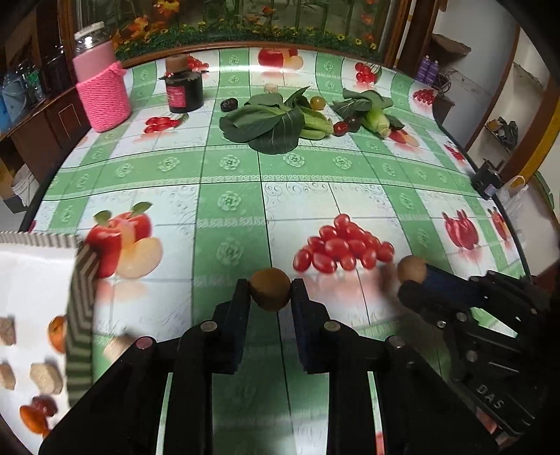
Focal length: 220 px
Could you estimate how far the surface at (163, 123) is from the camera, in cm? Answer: 25 centimetres
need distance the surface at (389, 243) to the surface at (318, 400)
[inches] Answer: 6 inches
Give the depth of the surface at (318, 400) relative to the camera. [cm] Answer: 11 centimetres
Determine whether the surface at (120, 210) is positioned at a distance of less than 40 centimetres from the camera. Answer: yes
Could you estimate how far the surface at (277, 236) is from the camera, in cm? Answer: 17 centimetres
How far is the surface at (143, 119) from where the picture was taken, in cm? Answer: 26 centimetres
